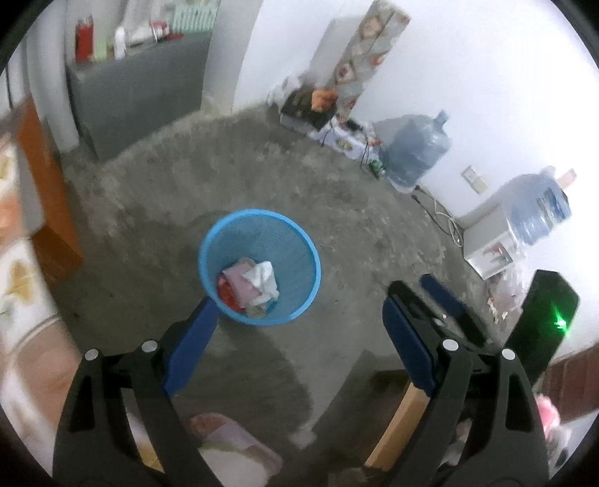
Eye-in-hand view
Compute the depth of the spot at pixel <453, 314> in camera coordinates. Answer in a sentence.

The distance from the camera to the spot at pixel <453, 314> is 0.186m.

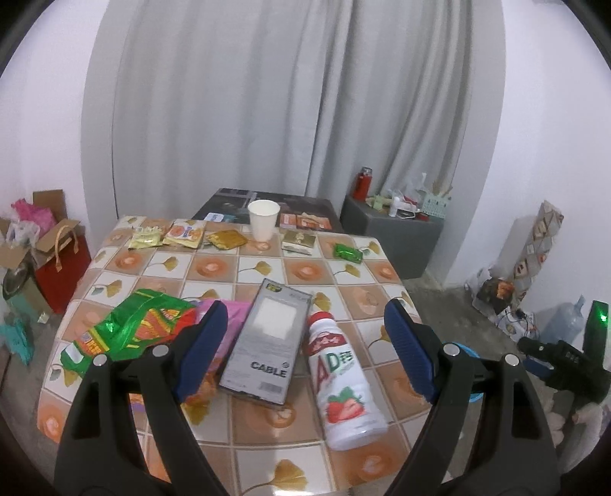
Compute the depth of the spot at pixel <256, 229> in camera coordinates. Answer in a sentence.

The distance from the camera to the spot at pixel <256, 229> is 0.547m.

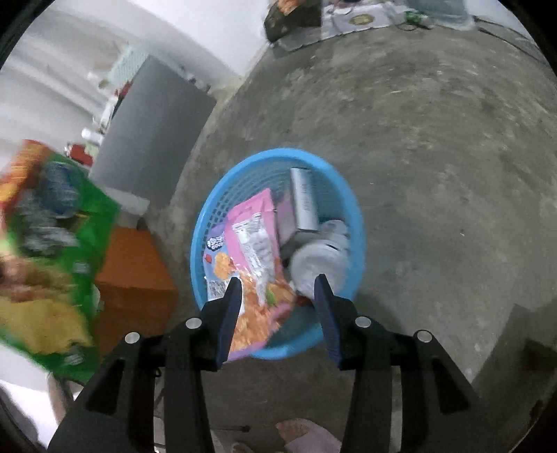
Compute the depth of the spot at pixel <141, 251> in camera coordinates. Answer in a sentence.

The distance from the camera to the spot at pixel <141, 251> is 0.754m.

